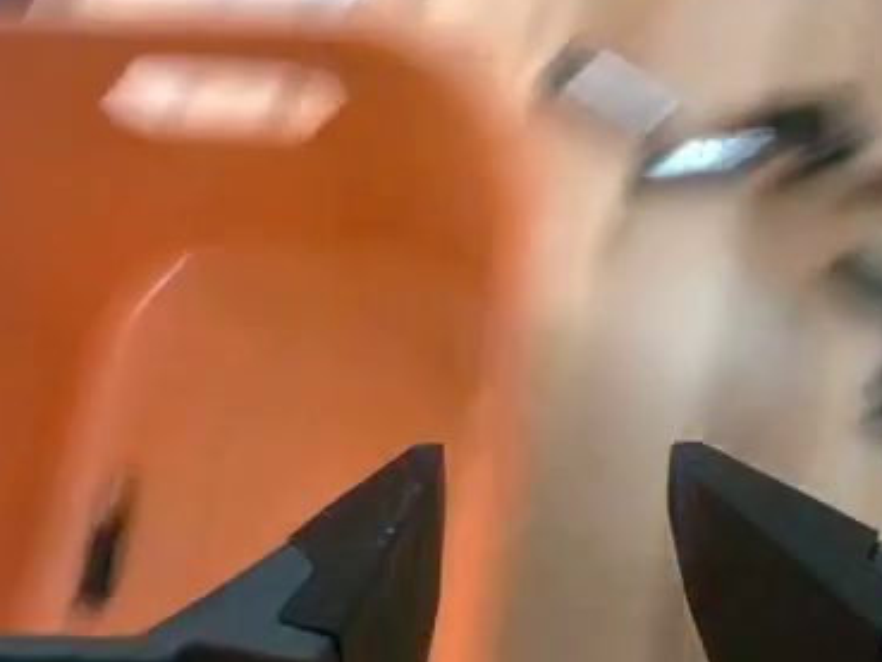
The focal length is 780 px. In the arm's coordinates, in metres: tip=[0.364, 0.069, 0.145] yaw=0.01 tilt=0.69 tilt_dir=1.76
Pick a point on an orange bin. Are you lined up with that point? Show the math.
Orange bin: at (206, 290)
Going straight down, the gripper lands at: (597, 554)
Offset right in the picture ≈ -0.143 m
Offset up in the picture ≈ 0.097 m
Picture right, in the arm's axes = (cos(yaw), sin(yaw)) = (cos(0.01), sin(0.01)) = (1.000, 0.010)
Picture up, in the arm's axes = (-sin(yaw), cos(yaw)) = (-0.010, 1.000)
Move = offset right × picture right + offset up × picture up = -0.143 × (1.000, 0.010) + 0.097 × (-0.010, 1.000) = (-0.144, 0.096) m
New position = tip + move = (0.364, 0.069) + (-0.144, 0.096) = (0.220, 0.165) m
Length of the move = √((-0.144)² + 0.096²) = 0.173 m
Lined up (within 0.02 m)? 0.173 ≥ 0.02, so no
